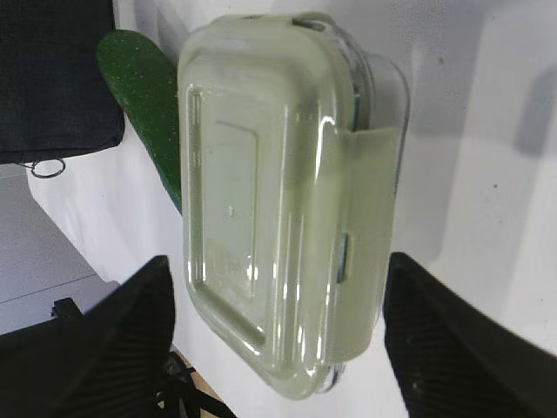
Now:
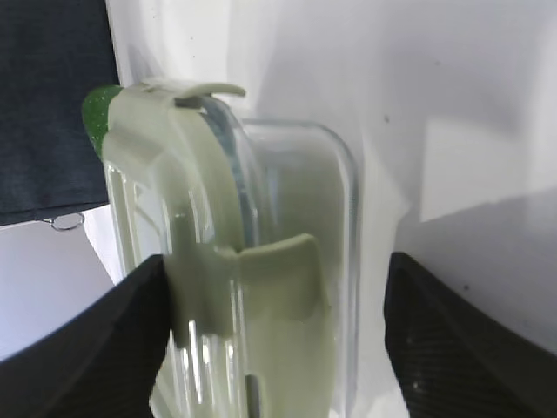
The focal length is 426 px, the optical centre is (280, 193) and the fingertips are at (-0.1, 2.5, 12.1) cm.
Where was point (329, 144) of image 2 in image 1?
[393, 74]
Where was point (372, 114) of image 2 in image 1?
[429, 55]
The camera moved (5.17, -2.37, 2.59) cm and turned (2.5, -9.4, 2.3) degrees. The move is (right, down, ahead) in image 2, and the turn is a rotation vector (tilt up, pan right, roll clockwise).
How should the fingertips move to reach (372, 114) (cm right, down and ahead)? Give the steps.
Same point in image 1: (429, 55)
Lens distortion: small
Without the rotation = (429, 55) rotated by (-2.5, 9.4, -2.3) degrees = (504, 58)
Disparity in x = 504 − 372 = 132 px
Pixels from centre = 504 − 280 = 224 px
Depth = (focal length × move right − pixels from centre × move ahead) / disparity = (426 × 5.17 − 224 × 2.59) / 132 = (2202.42 − 580.16) / 132 = 1622.26 / 132 = 12.3 cm
Right of the camera = (x − centre x) × depth / focal length = (372 − 280) × 12.3 / 426 = 2.7 cm
Down from the camera = (y − centre y) × depth / focal length = (114 − 193) × 12.3 / 426 = -2.3 cm
Offset = (right, down, depth) − fingertips = (2.7, -2.3, 12.3) − (-0.1, 2.5, 12.1) = (2.8, -4.8, 0.2) cm
Between the fingers? no
